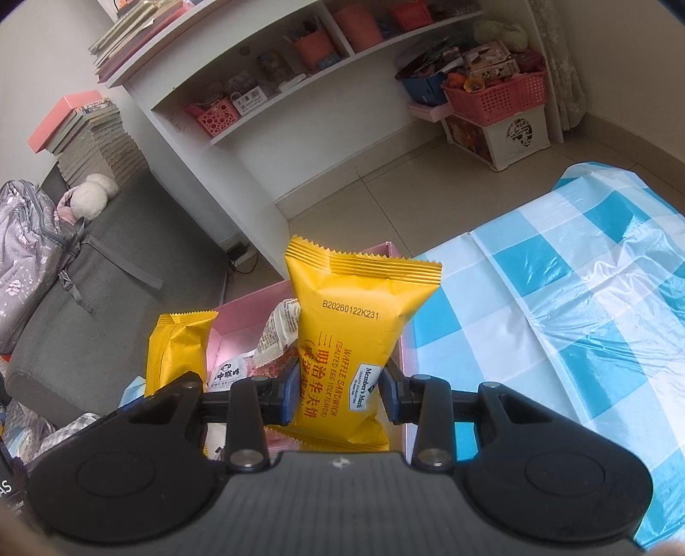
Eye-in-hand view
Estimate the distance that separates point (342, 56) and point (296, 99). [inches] 9.6
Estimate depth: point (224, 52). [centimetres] 48.6
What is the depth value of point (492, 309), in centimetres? 23.2
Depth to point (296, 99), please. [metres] 0.933
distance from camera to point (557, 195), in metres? 0.267
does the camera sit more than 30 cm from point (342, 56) yep
